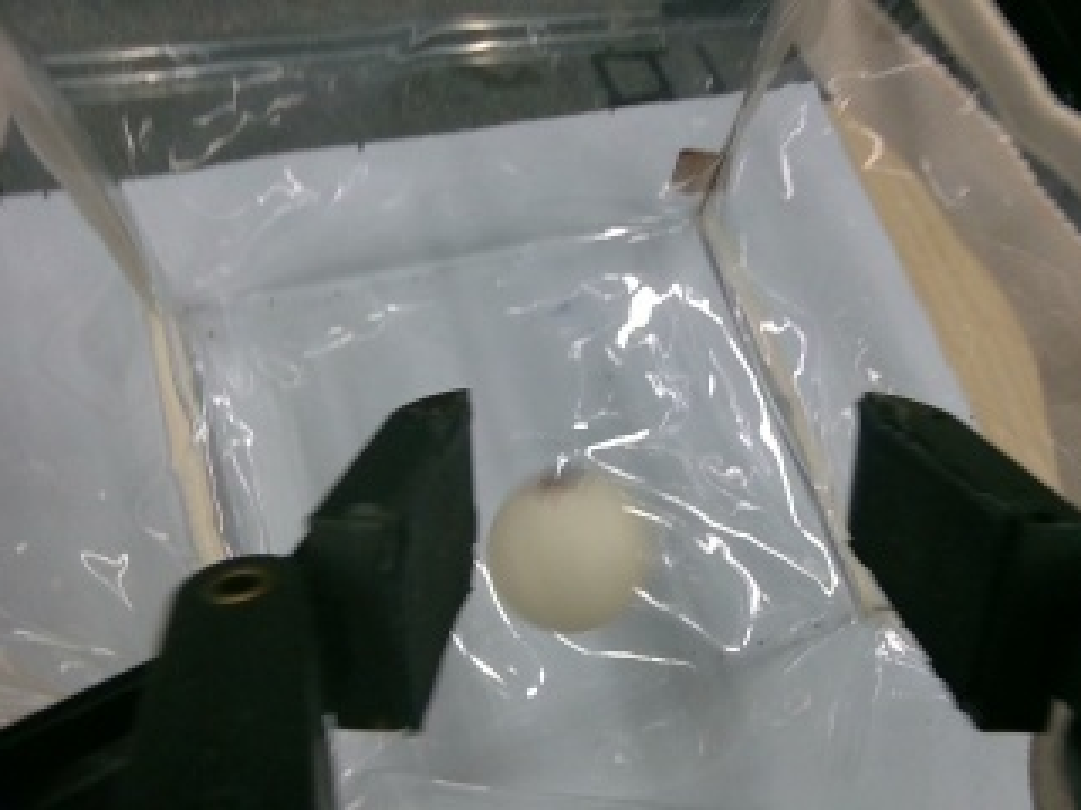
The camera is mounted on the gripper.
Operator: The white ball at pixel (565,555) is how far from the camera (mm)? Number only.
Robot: 287
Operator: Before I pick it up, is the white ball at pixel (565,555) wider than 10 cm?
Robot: no
